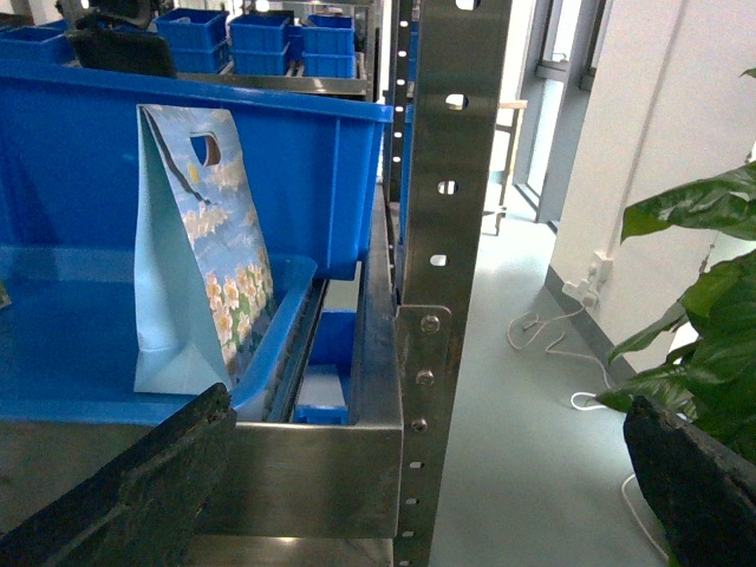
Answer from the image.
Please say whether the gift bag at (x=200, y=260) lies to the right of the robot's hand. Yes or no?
no
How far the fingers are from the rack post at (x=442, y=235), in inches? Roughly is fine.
Distance is 8 in.
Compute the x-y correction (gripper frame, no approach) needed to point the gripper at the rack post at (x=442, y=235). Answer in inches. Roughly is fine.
Move 1 in right and 2 in down.
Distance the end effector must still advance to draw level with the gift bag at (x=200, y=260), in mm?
Around 146 mm forward.
